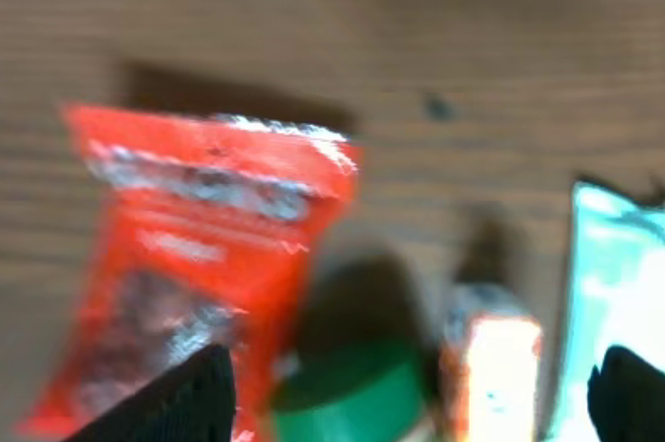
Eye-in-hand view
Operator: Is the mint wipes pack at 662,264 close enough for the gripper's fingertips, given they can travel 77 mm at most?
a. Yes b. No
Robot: b. No
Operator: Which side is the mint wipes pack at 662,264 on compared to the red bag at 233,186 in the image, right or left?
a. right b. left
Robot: a. right
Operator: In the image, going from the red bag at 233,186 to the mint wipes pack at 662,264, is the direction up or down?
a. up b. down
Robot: b. down
